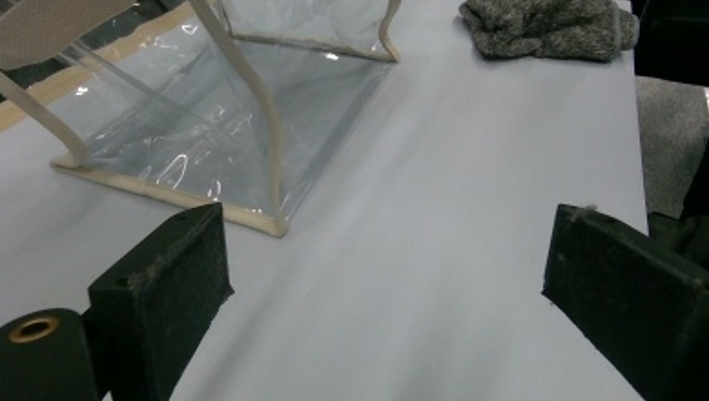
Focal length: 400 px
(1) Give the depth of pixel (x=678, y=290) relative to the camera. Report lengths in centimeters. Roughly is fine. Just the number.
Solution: 6
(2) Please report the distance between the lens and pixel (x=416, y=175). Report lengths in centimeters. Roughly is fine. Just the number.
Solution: 30
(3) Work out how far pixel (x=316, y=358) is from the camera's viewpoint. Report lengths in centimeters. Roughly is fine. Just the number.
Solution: 21
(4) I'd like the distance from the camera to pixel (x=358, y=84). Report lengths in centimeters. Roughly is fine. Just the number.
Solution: 38
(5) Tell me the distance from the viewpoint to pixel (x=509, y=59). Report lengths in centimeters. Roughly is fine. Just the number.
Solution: 41
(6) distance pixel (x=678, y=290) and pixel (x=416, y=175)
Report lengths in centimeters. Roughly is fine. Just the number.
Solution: 24
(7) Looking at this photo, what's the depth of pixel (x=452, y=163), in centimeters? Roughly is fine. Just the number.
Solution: 31
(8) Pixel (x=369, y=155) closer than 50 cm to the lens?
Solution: yes
